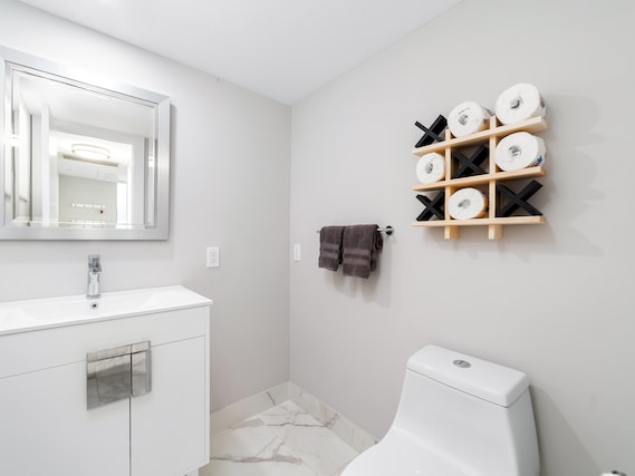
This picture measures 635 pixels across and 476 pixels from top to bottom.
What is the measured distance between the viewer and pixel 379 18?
1372mm

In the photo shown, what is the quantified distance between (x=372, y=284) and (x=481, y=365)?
637 mm

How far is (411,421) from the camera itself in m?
1.17

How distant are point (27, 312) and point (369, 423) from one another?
1731 mm

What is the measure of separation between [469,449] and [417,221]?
875 mm

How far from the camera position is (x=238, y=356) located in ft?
6.38

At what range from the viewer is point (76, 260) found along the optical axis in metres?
1.39

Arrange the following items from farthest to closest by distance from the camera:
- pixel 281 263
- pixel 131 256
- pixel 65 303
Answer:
pixel 281 263 → pixel 131 256 → pixel 65 303

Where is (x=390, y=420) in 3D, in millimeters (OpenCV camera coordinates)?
(377, 958, 1535)

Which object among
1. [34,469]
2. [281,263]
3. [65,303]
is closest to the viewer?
[34,469]

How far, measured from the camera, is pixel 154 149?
160 cm

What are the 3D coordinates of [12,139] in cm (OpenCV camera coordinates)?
(-133, -43, 125)

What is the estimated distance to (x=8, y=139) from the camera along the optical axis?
1234mm

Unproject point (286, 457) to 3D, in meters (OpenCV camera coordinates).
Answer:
(-0.18, 1.22, 1.62)

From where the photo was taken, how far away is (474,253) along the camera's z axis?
124cm

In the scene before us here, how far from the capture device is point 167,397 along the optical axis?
1240mm

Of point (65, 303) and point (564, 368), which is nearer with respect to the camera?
point (564, 368)

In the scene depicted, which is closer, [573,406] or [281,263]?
[573,406]

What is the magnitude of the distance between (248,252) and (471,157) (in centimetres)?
142

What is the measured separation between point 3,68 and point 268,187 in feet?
4.46

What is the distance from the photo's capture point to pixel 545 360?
1052 mm

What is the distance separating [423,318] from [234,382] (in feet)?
4.31

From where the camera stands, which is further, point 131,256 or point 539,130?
point 131,256
